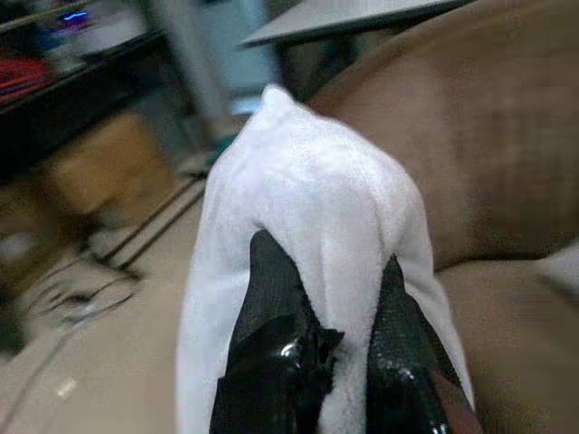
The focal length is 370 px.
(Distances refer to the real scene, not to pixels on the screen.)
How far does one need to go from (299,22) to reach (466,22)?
1.376 feet

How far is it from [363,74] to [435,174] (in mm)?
174

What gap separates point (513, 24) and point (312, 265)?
0.562 metres

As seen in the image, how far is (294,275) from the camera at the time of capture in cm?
6.3

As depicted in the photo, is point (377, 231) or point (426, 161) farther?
point (426, 161)

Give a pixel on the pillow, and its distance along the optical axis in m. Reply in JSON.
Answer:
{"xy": [308, 208], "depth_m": 0.068}

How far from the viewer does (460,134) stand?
1.648 feet

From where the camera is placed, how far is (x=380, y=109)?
0.498m

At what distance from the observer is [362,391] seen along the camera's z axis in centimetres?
5.7

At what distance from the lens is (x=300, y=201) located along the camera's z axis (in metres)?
0.070

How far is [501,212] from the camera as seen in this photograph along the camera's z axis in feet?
1.724

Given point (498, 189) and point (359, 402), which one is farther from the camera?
point (498, 189)

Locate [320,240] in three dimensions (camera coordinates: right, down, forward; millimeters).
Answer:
(5, 5, 64)

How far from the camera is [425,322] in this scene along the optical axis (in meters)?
0.062

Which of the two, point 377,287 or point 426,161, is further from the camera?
point 426,161

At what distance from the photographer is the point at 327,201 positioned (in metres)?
0.067

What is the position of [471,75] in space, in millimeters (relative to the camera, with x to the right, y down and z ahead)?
(239, -185, 489)

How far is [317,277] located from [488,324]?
0.516 metres
